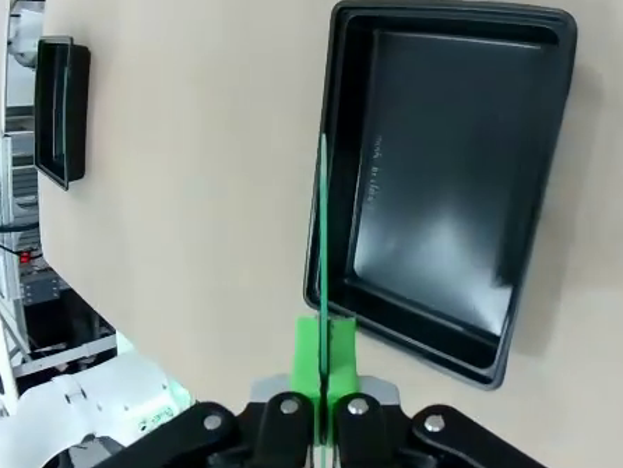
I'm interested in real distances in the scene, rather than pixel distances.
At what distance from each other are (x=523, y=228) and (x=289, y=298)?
0.609ft

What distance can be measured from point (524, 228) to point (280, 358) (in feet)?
0.740

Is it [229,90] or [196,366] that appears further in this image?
[196,366]

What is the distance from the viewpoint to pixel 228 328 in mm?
431

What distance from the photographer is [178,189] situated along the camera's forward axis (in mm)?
446

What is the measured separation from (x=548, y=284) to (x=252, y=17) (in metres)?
0.275

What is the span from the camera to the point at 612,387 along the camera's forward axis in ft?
0.735

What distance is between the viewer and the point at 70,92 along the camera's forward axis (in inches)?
20.60

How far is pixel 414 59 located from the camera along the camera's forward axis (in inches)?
10.65

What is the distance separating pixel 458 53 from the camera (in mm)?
251

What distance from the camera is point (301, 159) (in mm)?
342

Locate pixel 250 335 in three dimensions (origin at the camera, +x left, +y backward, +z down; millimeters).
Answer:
(50, -411, 85)

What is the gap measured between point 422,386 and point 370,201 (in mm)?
121

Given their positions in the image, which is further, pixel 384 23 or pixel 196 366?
pixel 196 366

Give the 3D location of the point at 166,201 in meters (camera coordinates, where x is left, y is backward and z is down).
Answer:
(0.136, -0.460, -0.029)

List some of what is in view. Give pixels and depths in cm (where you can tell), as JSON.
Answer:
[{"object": "bare black tray", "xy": [443, 178], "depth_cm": 27.1}, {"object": "BCB", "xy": [320, 239]}]

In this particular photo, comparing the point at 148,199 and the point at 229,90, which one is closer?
the point at 229,90

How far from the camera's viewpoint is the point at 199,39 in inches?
15.59
